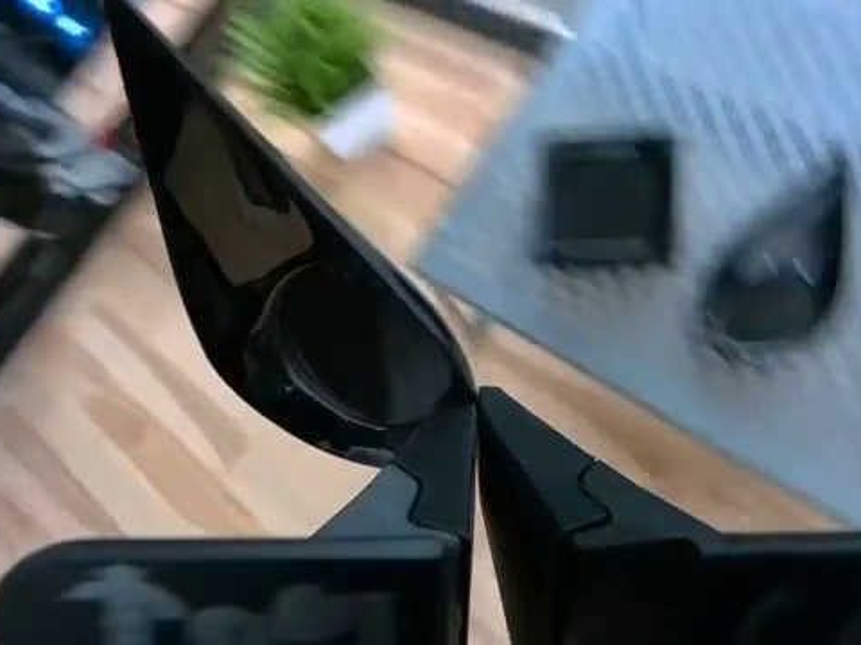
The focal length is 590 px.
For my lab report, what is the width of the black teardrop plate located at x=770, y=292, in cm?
I'd say 5 centimetres.
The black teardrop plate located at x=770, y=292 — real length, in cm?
Probably 8 centimetres.
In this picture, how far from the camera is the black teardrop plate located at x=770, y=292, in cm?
26 centimetres from the camera.
